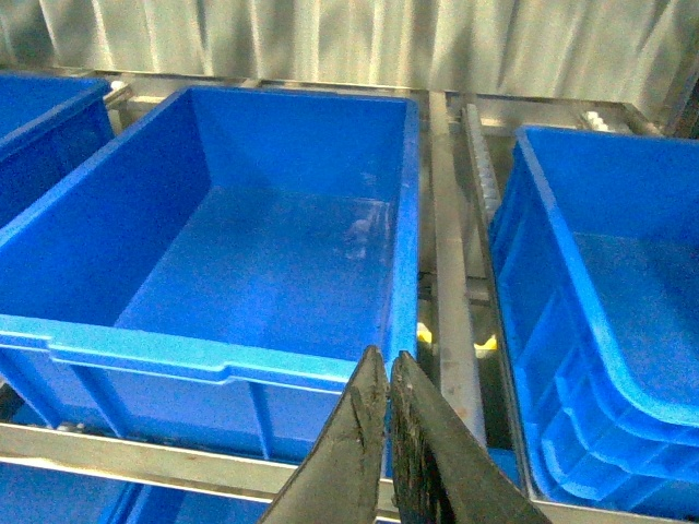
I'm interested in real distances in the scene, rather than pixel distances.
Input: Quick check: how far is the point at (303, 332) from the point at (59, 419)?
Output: 24.7 centimeters
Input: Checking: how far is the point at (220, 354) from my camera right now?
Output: 26.6 centimeters
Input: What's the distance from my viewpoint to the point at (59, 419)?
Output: 38.7 centimeters
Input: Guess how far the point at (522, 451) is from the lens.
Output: 37.1 centimeters
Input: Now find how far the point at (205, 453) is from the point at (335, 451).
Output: 35.1 centimeters
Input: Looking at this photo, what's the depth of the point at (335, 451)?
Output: 6.9 centimeters
